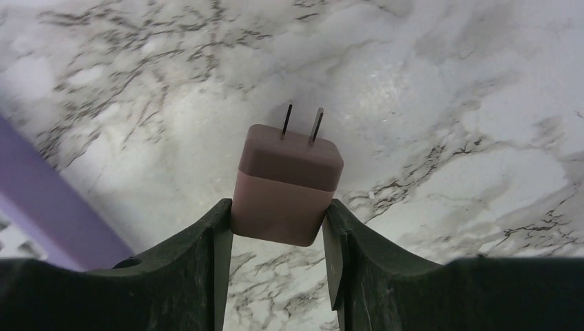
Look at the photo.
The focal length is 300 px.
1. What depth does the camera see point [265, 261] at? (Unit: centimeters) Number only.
18.4
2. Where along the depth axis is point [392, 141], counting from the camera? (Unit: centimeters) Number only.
15.2
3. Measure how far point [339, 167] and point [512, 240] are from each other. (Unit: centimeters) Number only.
13.6
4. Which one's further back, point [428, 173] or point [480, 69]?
point [428, 173]
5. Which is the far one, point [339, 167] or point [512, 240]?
point [512, 240]
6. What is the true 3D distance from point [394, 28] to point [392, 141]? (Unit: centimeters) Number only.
5.3
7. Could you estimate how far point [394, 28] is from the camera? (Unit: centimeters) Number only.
13.0
